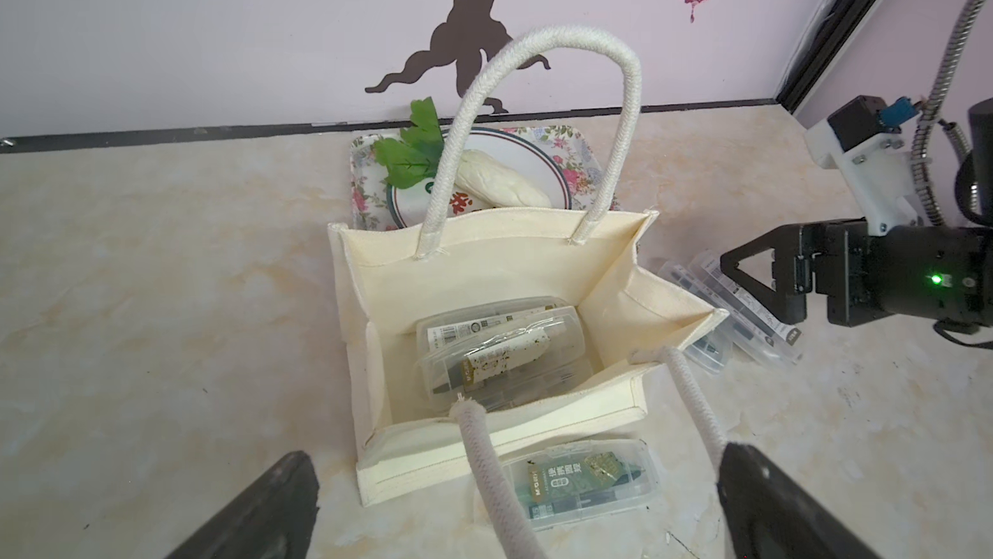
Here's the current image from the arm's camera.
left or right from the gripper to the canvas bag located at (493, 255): left
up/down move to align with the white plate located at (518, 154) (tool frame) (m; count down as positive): 0.062
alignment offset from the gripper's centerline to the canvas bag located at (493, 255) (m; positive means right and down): (-0.015, 0.069)
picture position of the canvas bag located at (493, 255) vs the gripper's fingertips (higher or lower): higher
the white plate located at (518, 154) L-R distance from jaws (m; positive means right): 0.007
